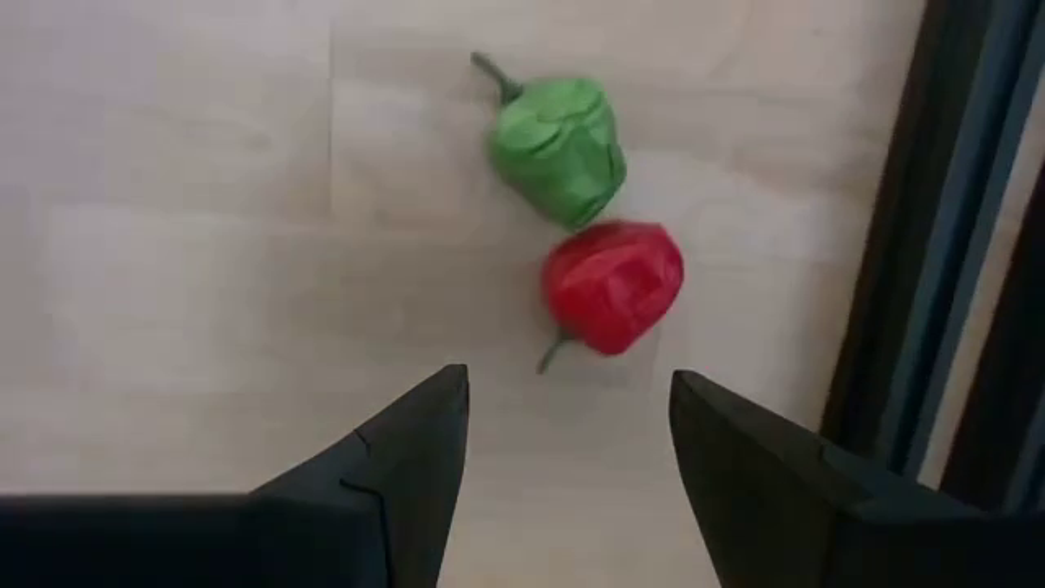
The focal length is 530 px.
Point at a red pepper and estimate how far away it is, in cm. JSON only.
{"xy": [613, 286], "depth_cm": 12.4}
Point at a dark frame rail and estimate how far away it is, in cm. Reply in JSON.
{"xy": [915, 245], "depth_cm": 14.5}
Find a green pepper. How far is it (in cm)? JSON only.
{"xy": [560, 147], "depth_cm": 11.6}
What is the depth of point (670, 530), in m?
0.17
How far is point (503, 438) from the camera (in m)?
0.15
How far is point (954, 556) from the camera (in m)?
0.04
